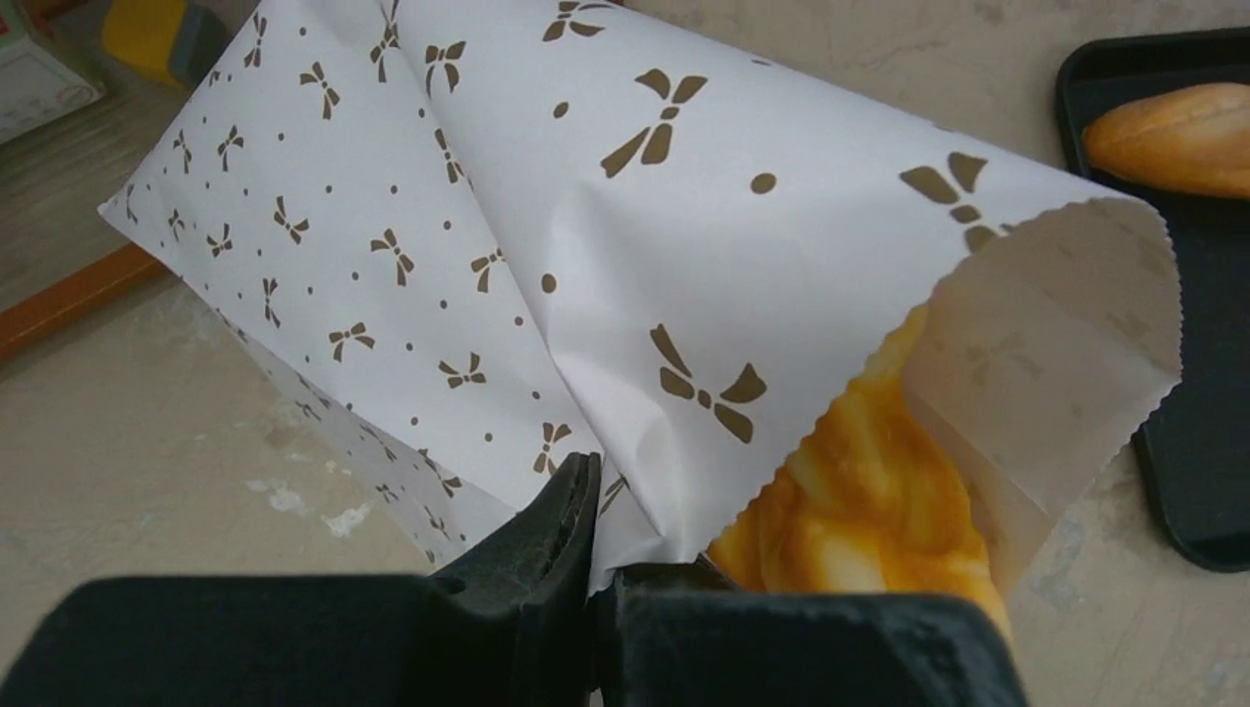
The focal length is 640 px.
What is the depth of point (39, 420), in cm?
35.4
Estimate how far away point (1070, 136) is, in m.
0.414
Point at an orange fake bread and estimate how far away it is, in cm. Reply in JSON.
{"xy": [1169, 140], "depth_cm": 38.8}
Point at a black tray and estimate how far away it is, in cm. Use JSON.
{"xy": [1191, 442], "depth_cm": 40.4}
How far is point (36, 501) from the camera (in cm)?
34.8
